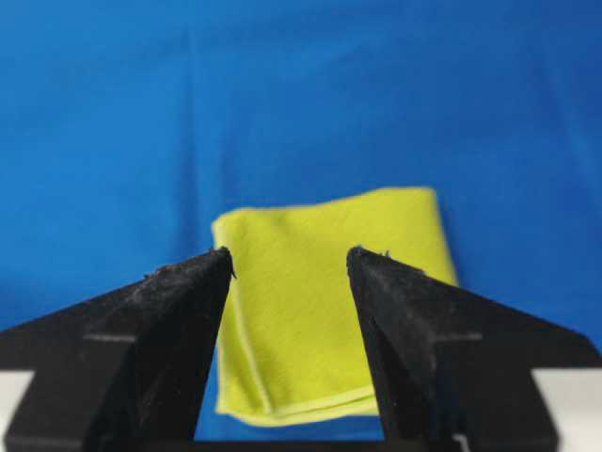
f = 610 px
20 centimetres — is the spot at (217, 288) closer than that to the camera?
Yes
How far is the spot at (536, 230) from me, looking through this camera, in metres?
0.415 metres
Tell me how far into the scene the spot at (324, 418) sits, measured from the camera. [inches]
13.6 inches
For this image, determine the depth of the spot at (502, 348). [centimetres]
8.2 centimetres
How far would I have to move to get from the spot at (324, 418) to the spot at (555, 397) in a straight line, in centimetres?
28.3 centimetres
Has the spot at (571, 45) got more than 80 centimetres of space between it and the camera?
No
